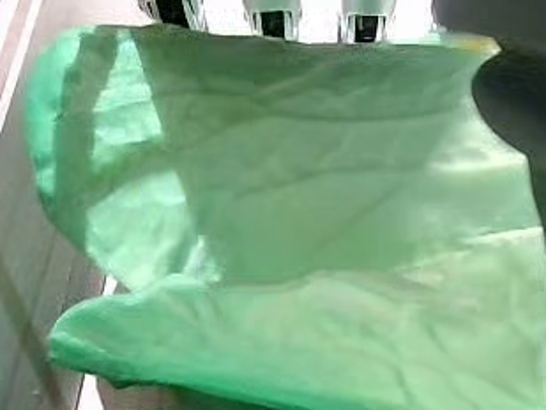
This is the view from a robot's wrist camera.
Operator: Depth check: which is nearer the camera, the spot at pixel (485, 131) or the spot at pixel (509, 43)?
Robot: the spot at pixel (509, 43)
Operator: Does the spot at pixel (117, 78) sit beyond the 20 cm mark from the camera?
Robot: no
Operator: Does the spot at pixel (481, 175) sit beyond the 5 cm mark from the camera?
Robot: yes
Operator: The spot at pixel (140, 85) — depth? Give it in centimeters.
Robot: 11.0 cm
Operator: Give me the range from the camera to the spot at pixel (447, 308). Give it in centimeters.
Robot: 9.4 cm
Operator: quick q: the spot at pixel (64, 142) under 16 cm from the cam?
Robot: yes
